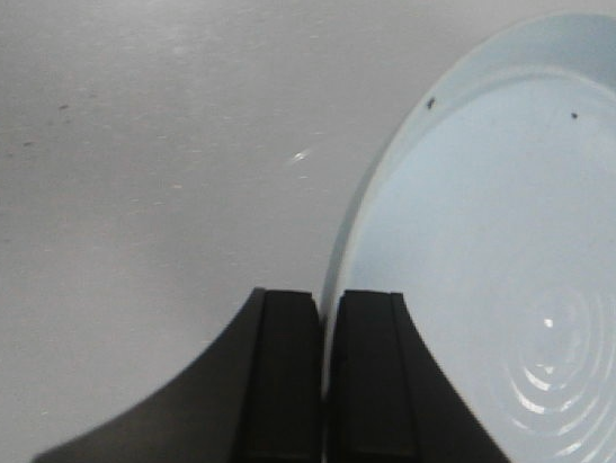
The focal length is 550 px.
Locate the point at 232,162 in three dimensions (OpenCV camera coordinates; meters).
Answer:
(-0.030, -0.027, 0.221)

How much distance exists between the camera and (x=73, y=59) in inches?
8.18

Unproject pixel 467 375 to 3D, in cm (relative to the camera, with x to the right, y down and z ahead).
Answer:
(4.5, 4.1, 15.7)

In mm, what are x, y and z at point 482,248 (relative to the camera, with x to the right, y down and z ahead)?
(50, 5, 156)

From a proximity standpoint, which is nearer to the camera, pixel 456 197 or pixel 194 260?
pixel 456 197

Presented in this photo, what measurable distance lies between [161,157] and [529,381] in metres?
0.151

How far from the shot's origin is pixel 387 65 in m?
0.236

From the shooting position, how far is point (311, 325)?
0.103 meters

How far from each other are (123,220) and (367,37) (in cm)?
12.5

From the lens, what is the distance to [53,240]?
0.207 metres

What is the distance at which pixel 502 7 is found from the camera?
0.812 feet

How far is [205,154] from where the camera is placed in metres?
0.219

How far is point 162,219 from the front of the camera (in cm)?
21.5

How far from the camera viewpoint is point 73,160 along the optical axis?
0.683 feet

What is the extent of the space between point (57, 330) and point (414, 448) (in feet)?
0.561

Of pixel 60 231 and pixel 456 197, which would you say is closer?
pixel 456 197

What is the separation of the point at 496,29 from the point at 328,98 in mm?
87

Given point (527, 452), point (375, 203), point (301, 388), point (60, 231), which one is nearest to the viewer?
point (301, 388)

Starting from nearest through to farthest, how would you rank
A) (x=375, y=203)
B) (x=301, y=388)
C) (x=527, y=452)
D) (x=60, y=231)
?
(x=301, y=388)
(x=375, y=203)
(x=527, y=452)
(x=60, y=231)

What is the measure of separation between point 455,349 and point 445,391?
74 millimetres

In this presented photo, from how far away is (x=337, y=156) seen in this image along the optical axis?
0.757 ft

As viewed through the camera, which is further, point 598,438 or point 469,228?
point 598,438

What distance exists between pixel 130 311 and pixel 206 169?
0.061 meters
